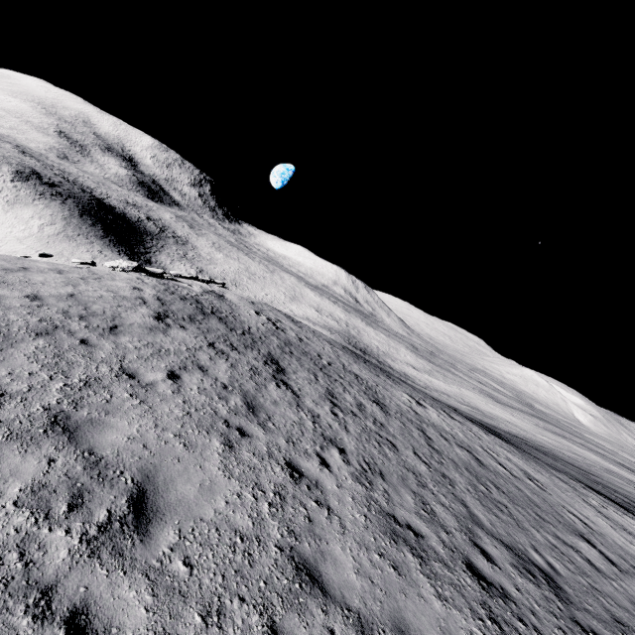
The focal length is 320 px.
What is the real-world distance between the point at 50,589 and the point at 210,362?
6.73 meters

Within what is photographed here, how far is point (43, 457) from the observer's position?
13.5 feet

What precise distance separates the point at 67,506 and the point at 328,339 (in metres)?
22.6

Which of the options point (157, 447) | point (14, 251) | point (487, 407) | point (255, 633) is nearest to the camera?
point (255, 633)

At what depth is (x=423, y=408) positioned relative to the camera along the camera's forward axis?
59.5 feet

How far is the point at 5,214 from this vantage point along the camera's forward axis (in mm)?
55000

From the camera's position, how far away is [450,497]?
8.94 metres

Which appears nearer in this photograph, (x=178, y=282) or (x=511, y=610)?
(x=511, y=610)

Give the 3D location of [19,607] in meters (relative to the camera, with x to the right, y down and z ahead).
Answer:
(-2.56, 2.49, 2.73)

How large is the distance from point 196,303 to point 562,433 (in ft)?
252

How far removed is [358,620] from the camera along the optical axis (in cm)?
414

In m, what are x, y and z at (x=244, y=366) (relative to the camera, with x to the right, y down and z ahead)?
(-2.43, 1.63, 10.56)

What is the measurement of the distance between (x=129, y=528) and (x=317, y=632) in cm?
254

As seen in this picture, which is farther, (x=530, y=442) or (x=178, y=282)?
(x=530, y=442)

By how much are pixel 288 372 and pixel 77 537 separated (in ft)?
29.1

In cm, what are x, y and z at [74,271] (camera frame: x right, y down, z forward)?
(-952, -181, 1246)

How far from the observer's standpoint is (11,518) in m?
3.31

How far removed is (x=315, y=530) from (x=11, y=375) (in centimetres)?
557

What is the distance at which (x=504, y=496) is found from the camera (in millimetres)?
11125

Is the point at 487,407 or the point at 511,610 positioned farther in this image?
the point at 487,407

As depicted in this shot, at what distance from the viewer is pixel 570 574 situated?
8125mm

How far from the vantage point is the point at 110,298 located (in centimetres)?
1049

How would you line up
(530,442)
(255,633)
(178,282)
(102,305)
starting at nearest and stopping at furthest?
(255,633)
(102,305)
(178,282)
(530,442)
